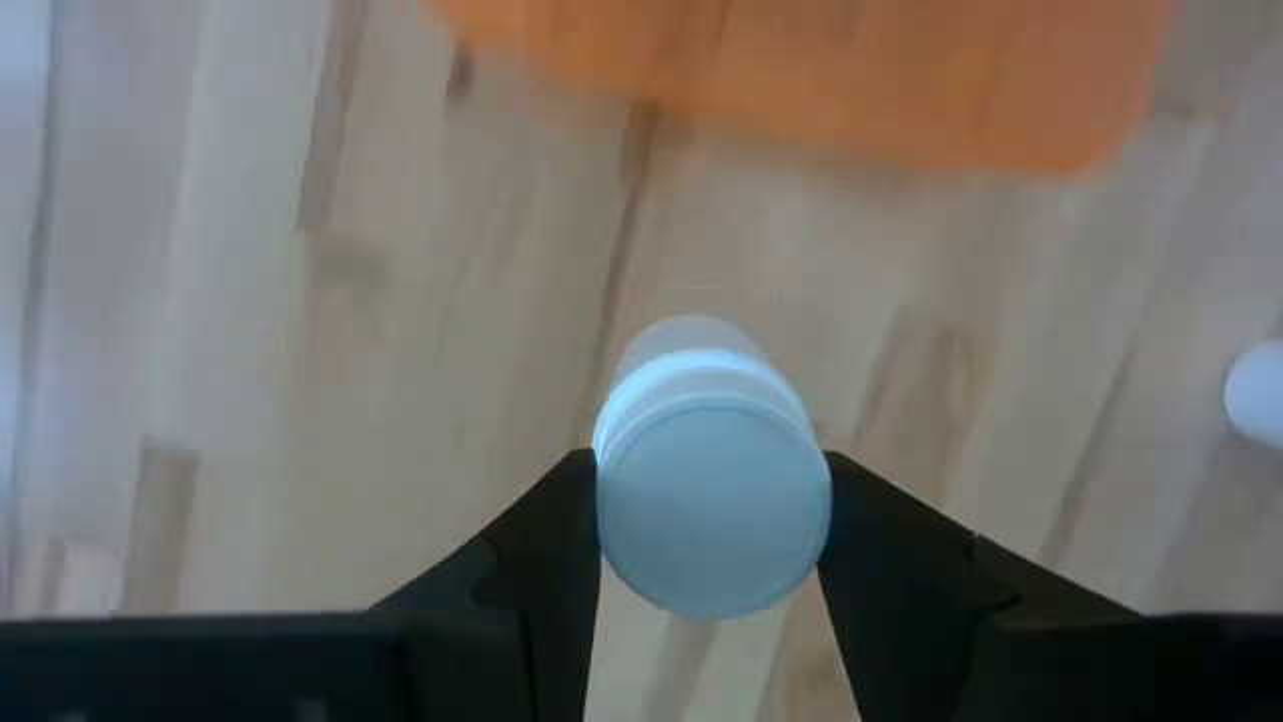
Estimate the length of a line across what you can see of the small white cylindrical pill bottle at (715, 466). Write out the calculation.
Physical size ≈ 3.3 cm
Edge pixels: (596, 474), (824, 459)
Apparent size = √((824 - 596)² + (474 - 459)²) = 228 px
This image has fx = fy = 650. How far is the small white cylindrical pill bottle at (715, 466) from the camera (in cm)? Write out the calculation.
Depth = focal length × physical size / apparent size = 650 × 3.3 / 228 = 9.4 cm
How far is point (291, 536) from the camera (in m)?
0.26
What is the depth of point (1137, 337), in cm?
23.7
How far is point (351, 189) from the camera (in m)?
0.23
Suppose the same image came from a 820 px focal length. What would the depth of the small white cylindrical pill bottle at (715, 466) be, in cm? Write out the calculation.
Depth = focal length × physical size / apparent size = 820 × 3.3 / 228 = 11.9 cm
